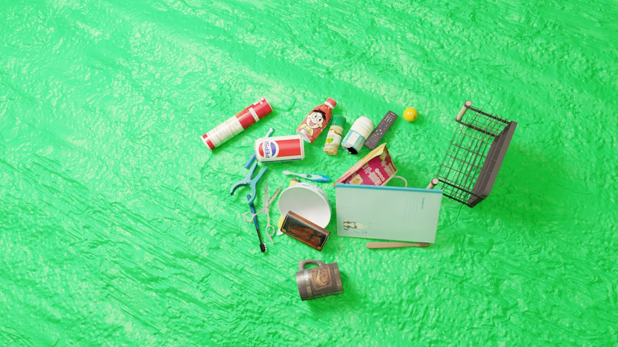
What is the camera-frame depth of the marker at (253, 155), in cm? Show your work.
Opposite edges: (273, 127), (245, 168)
Actual size across the view ~ 14.0 cm
Size in pixels = sqrt((273 - 245)**2 + (168 - 127)**2) = 50 px
Focal length ~ 440 px
Depth = focal length * actual size / size in pixels = 440 * 14.0 / 50 = 123.2 cm
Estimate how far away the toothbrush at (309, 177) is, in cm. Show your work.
Opposite edges: (282, 173), (330, 179)
Actual size across the view ~ 13.4 cm
Size in pixels = sqrt((330 - 282)**2 + (179 - 173)**2) = 48 px
Depth = focal length * actual size / size in pixels = 440 * 13.4 / 48 = 122.8 cm
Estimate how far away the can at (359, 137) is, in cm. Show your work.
Opposite edges: (368, 118), (346, 151)
Actual size across the view ~ 10.9 cm
Size in pixels = sqrt((368 - 346)**2 + (151 - 118)**2) = 40 px
Depth = focal length * actual size / size in pixels = 440 * 10.9 / 40 = 119.9 cm
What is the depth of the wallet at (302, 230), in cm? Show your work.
Opposite edges: (283, 220), (325, 242)
Actual size across the view ~ 12.4 cm
Size in pixels = sqrt((325 - 283)**2 + (242 - 220)**2) = 47 px
Depth = focal length * actual size / size in pixels = 440 * 12.4 / 47 = 116.1 cm
